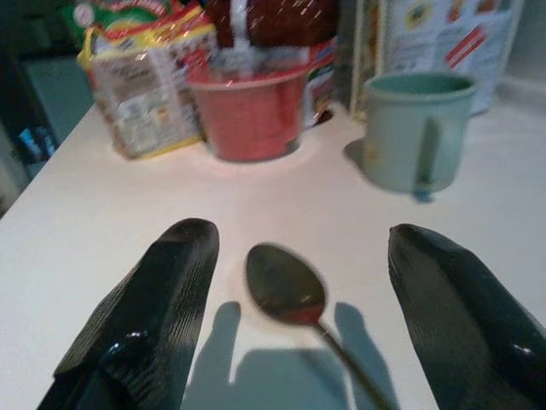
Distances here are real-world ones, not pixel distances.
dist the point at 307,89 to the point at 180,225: 0.350 m
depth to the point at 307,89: 0.408 m
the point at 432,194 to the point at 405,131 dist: 0.061 m
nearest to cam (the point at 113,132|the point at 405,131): the point at 405,131
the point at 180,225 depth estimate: 0.095 m
